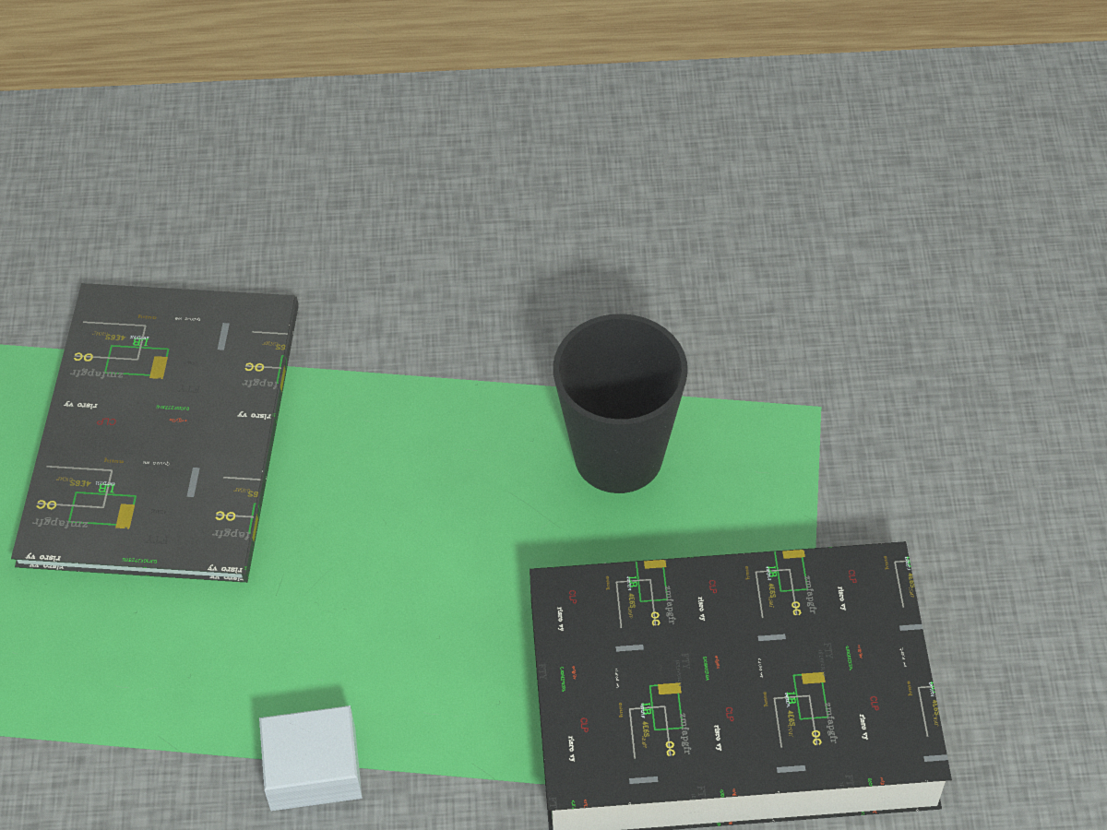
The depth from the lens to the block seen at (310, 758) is 97.6cm.
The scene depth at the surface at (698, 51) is 245.7cm.
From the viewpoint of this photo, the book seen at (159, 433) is 109.6cm away.
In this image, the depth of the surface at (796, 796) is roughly 96.4cm.
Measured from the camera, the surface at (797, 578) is 101.5cm away.
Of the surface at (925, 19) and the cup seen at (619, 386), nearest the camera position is the cup seen at (619, 386).
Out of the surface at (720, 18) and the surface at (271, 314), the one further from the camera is the surface at (720, 18).
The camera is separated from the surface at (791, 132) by 121.5cm.
